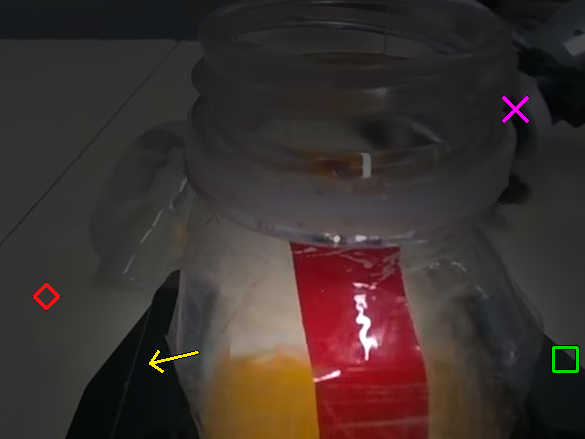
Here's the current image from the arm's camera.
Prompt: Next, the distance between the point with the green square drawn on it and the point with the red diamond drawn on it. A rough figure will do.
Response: approximately 257 millimeters

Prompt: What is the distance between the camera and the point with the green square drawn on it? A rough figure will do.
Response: approximately 71 millimeters

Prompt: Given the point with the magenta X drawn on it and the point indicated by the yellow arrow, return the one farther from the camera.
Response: the point with the magenta X drawn on it

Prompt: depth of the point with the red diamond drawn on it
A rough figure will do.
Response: approximately 269 millimeters

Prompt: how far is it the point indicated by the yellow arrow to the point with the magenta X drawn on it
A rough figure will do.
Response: approximately 287 millimeters

